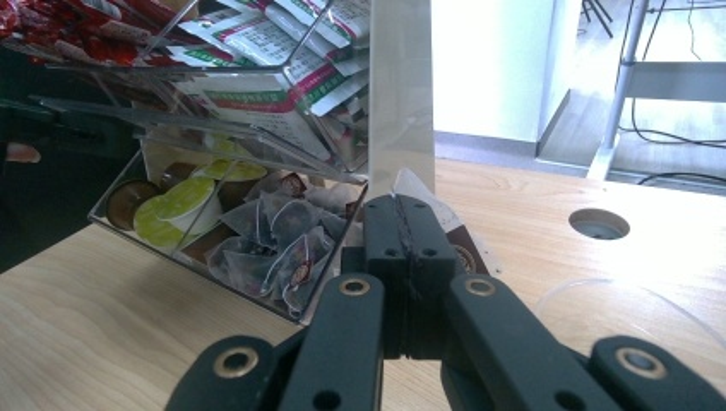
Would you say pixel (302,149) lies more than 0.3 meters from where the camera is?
No.

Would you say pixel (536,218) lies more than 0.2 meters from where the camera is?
Yes.

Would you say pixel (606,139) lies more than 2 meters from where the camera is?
No.

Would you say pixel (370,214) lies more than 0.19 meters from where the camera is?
No.

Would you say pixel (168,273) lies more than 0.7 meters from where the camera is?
No.

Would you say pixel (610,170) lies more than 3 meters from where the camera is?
No.

